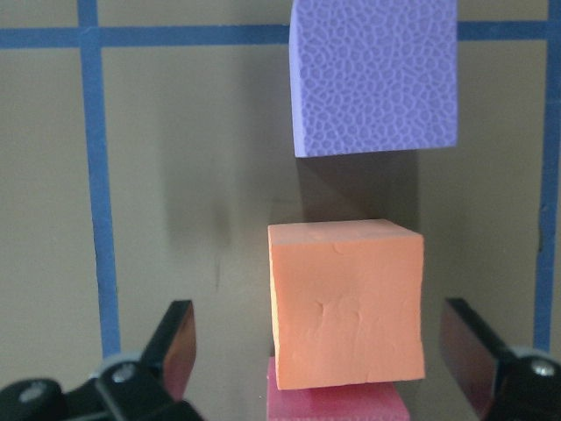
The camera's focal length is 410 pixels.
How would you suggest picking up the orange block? Squeeze gently on opposite sides
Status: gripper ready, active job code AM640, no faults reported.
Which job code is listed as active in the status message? AM640
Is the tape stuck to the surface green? No, the tape is blue.
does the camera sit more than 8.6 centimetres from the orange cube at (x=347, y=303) yes
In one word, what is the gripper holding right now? Nothing
